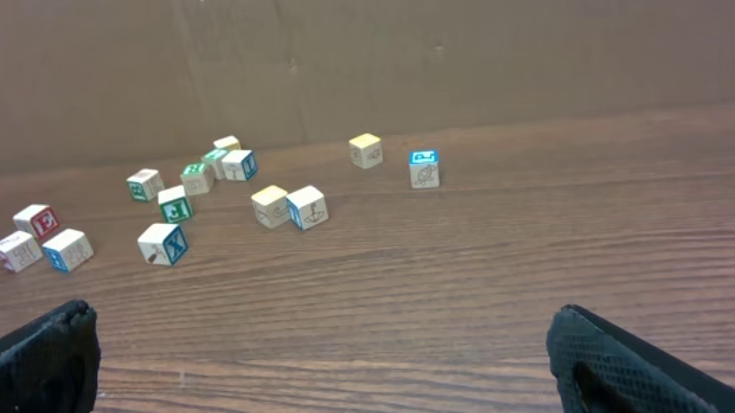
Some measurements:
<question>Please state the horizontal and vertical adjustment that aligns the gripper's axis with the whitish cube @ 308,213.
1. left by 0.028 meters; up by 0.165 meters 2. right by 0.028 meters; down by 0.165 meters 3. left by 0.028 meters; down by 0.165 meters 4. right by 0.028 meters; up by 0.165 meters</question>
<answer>3</answer>
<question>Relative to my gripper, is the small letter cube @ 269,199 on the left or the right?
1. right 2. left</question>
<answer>2</answer>
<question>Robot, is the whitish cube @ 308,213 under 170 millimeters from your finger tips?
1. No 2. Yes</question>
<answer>1</answer>
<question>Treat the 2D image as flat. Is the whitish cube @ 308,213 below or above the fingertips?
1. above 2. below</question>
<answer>1</answer>
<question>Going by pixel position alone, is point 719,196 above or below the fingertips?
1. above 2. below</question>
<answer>1</answer>
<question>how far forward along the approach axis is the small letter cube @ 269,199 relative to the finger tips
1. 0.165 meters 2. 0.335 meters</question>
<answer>2</answer>
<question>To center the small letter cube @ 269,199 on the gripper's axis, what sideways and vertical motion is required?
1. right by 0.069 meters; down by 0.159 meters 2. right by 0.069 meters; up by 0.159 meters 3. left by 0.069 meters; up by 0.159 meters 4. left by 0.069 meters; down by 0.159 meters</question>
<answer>4</answer>
